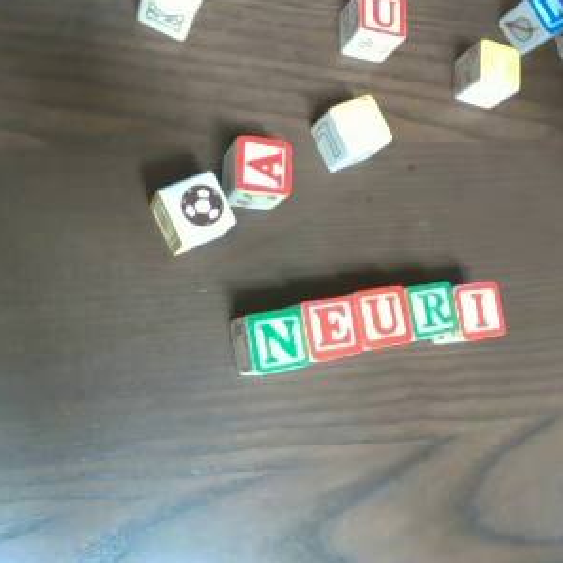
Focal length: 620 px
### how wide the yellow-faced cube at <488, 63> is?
4.1 cm.

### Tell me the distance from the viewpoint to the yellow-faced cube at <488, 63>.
38.5 cm.

